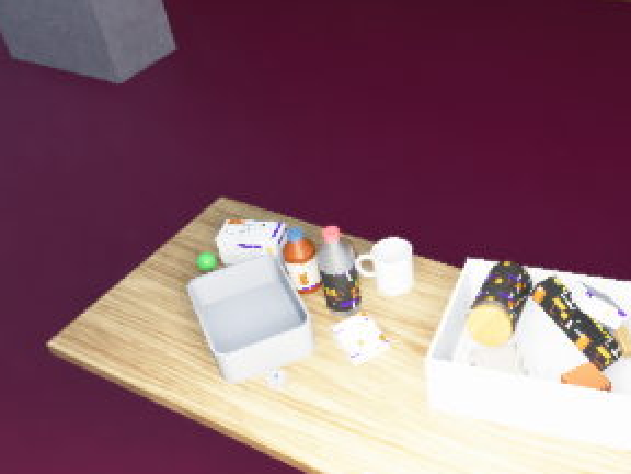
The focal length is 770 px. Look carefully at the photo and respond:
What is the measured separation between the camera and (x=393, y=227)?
9.706 ft

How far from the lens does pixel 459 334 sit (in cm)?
137.7

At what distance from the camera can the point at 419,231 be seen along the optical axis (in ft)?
9.55

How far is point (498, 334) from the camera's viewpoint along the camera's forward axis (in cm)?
119.4

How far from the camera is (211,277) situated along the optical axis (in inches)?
60.92

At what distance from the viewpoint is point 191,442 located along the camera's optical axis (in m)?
2.29

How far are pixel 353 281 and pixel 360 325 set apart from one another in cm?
8.5

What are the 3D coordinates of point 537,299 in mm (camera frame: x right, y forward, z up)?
(378, 1277, -105)

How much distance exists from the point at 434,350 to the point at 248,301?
0.47 m

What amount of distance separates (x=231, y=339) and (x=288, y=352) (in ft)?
0.47

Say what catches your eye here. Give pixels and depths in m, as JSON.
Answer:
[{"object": "bottle", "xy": [301, 262], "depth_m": 1.507}, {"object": "box", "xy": [250, 240], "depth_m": 1.616}, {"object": "mug", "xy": [391, 275], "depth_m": 1.485}]

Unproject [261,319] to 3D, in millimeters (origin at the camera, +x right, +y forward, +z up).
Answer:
(-104, 1517, -162)

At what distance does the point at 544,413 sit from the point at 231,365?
0.55 metres

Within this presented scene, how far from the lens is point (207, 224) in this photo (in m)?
1.80

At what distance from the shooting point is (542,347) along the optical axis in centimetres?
133.7
